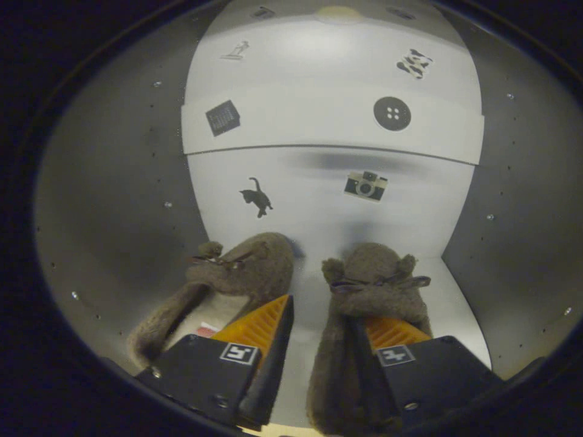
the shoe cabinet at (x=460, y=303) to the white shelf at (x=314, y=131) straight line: 0.273 metres
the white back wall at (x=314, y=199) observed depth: 0.206 metres
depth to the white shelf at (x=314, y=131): 0.169 metres
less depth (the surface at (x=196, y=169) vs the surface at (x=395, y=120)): the surface at (x=395, y=120)
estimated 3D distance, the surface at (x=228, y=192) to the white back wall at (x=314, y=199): 0.099 metres
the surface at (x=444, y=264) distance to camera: 0.217 metres
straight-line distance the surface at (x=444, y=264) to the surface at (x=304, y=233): 0.209 metres
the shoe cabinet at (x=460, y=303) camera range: 0.149 metres
